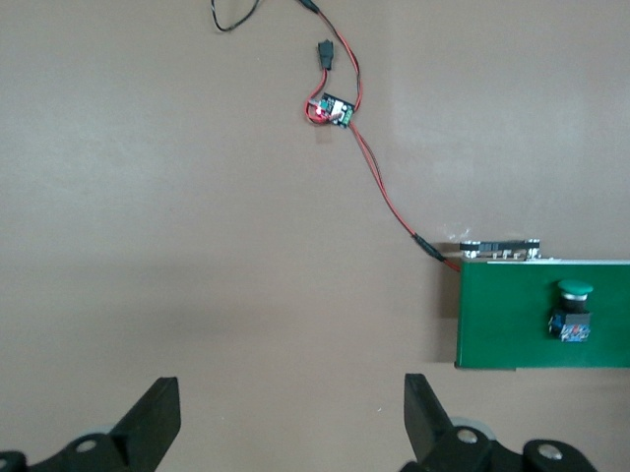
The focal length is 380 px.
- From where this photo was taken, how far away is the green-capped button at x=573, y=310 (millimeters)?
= 496
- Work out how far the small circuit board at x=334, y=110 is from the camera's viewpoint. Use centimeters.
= 54.3
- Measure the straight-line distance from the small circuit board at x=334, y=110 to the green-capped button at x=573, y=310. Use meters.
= 0.420
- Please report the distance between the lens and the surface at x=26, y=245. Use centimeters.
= 57.2
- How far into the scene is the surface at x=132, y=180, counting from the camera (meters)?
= 0.562
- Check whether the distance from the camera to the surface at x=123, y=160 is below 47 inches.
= Yes
